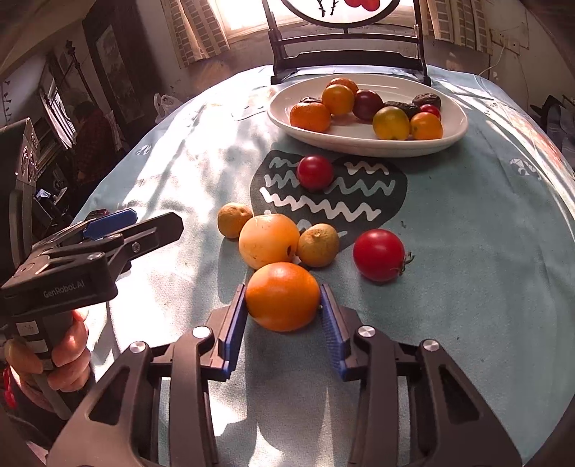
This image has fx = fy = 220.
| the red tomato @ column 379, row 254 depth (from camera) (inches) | 4.5 |
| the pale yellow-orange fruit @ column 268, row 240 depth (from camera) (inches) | 5.0 |
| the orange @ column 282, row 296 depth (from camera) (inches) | 4.0 |
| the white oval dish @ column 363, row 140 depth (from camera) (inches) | 6.2 |
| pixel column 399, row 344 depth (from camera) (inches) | 2.9 |
